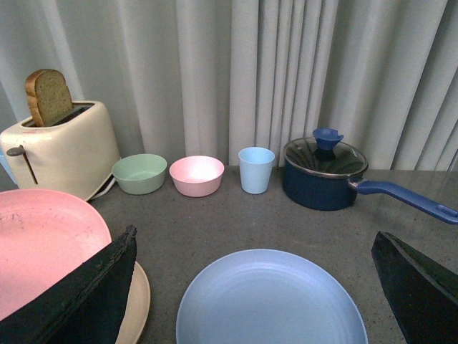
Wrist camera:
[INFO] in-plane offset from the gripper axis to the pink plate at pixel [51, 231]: Left by 21.8 cm and down by 15.5 cm.
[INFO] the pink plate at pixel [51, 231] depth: 33.4 cm.
